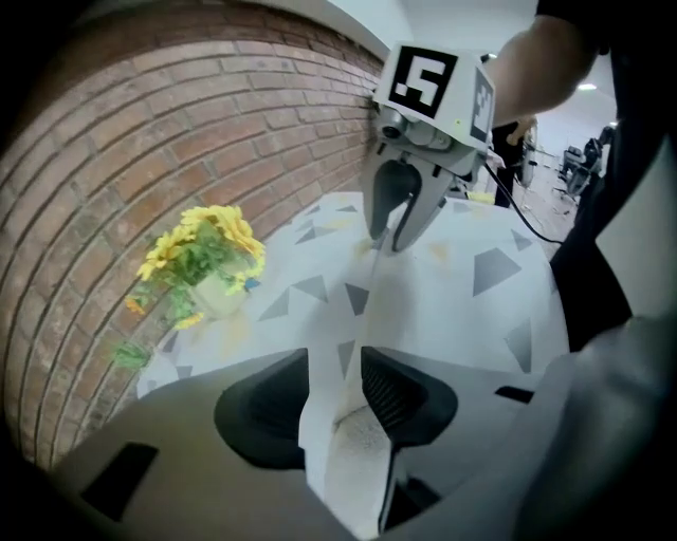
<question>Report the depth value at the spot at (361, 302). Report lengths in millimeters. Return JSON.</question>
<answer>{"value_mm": 208}</answer>
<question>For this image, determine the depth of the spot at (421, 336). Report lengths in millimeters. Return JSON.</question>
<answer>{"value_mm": 156}</answer>
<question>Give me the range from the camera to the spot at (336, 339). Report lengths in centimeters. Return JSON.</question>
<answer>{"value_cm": 18.0}</answer>
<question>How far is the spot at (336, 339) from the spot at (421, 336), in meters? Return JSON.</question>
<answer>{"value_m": 0.096}</answer>
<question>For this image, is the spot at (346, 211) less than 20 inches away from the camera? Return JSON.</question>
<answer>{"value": true}</answer>
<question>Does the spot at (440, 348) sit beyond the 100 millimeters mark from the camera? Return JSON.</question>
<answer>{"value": true}</answer>
